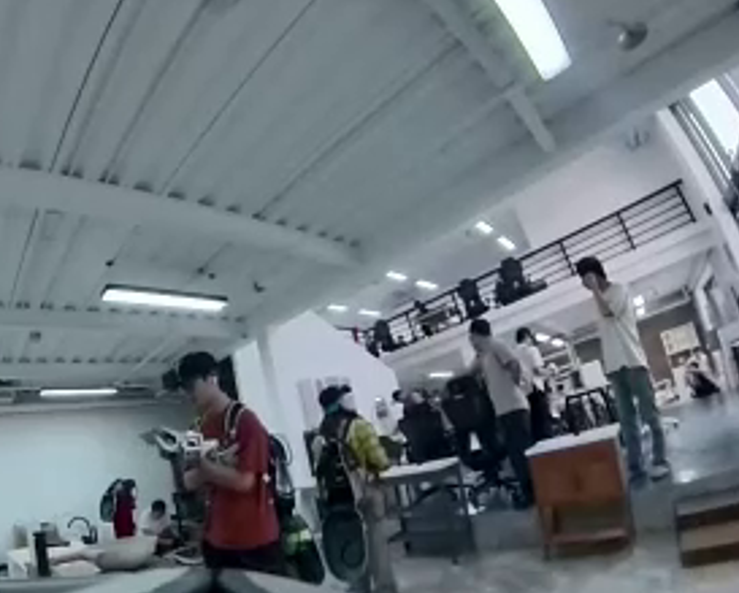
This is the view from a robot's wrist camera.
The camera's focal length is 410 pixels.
what is distance of point (x=347, y=180) to the camera
A. 3.10 m
B. 4.92 m
C. 7.83 m
A
Could you tell me how far apart point (x=526, y=77) and point (x=288, y=245) really are?
A. 9.87 m
B. 21.53 m
C. 2.07 m
D. 4.52 m
C
How far do you reckon point (x=23, y=188) is from point (x=480, y=188)?
A. 3.27 m
B. 1.79 m
C. 0.98 m
A
What's the distance to point (x=523, y=442) from the camera position?
A. 2.02 m
B. 1.28 m
C. 3.19 m
C
From this vantage point, how far off is point (x=480, y=188)?
A. 3.49 m
B. 1.01 m
C. 1.88 m
D. 6.50 m
A
Point (x=472, y=418) is further than point (x=23, y=188) by how much?
A. 18.71 m
B. 4.16 m
C. 1.96 m
D. 8.82 m
C
